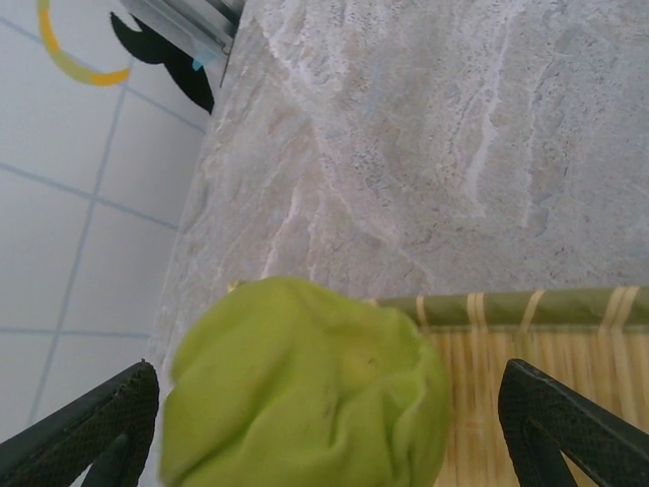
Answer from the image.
Between the lumpy yellow-green toy fruit near column 304, row 396 and the surface at column 498, row 100, which is nearer the lens? Reply in plain English. -> Should be the lumpy yellow-green toy fruit near column 304, row 396.
Any idea how far the surface at column 172, row 188 is from the surface at column 506, row 125? Tell me briefly. -> Close to 0.239 m.
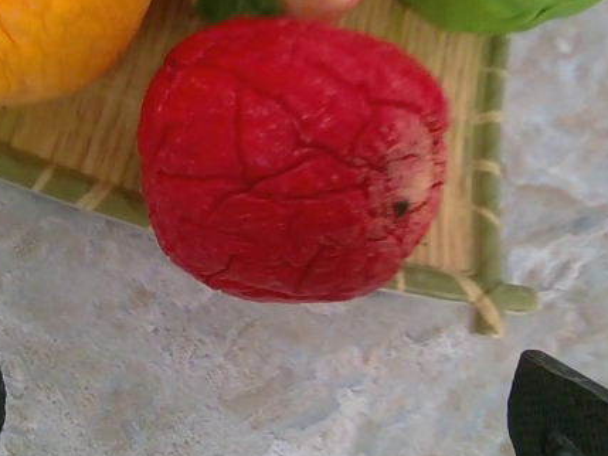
Between the red fruit near column 294, row 155 and the mat near column 81, row 140, which is nearer the lens? Tell me briefly. -> Should be the red fruit.
Any idea how far the surface at column 449, row 0 is from the red fruit near column 294, row 155? Tell me briefly. -> Close to 0.097 m.
